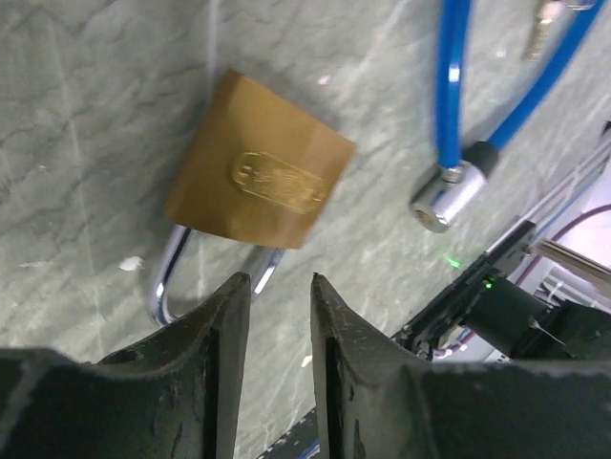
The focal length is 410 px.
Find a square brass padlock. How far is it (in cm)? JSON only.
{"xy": [268, 158], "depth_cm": 13.7}
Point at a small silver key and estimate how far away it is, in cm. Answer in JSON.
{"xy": [540, 32], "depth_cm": 24.3}
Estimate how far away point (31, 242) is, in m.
0.12
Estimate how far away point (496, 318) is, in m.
0.38
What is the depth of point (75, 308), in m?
0.14
